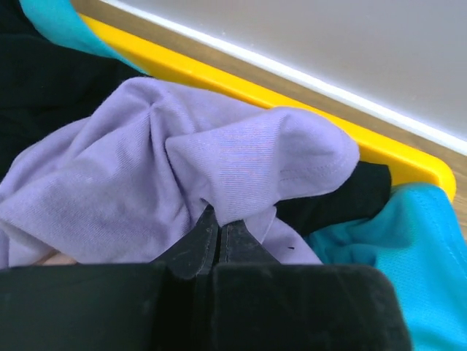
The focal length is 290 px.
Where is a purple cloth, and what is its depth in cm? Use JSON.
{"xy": [112, 188], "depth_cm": 11.7}
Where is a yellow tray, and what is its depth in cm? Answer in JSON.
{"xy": [411, 164], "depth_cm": 16.9}
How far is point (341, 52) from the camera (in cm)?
19.8
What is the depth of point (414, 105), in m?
0.222
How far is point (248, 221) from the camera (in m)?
0.121
